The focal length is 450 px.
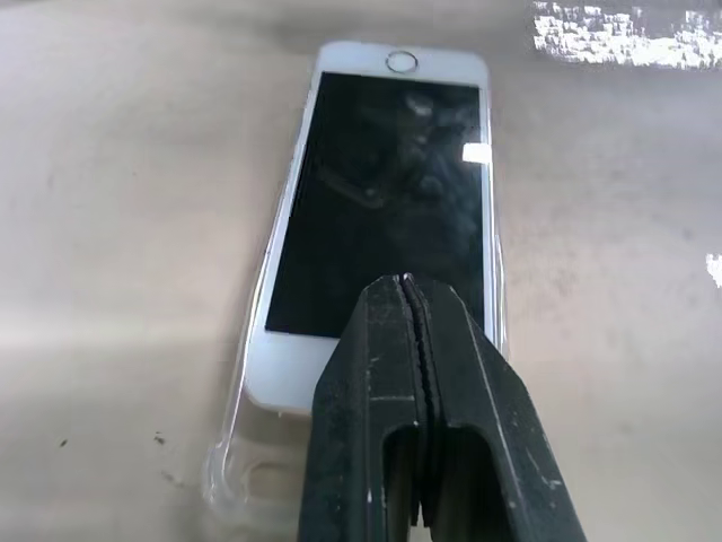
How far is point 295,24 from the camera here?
0.176 metres

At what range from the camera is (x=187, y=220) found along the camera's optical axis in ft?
0.395

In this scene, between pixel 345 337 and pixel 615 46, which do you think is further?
pixel 615 46

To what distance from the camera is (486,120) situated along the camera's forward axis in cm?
14.1

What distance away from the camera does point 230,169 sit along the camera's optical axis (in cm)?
13.1

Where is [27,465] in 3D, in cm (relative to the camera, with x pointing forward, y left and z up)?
(8.4, 6.5, -3.8)

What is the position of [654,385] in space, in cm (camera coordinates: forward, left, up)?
(10.0, -6.8, -2.6)

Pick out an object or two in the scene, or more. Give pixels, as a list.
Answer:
- clear plastic phone case [232, 480]

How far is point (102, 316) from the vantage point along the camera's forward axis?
0.342 feet

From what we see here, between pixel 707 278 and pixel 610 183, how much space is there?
38mm

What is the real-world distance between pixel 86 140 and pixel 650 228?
0.173m

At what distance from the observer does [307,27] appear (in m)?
0.175

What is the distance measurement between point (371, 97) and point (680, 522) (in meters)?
0.133

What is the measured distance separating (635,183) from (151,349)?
145 mm

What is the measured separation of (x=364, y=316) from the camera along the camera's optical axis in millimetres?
77

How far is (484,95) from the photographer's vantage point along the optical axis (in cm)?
14.4

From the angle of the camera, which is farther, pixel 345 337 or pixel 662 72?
pixel 662 72

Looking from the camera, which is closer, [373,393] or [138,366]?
[373,393]
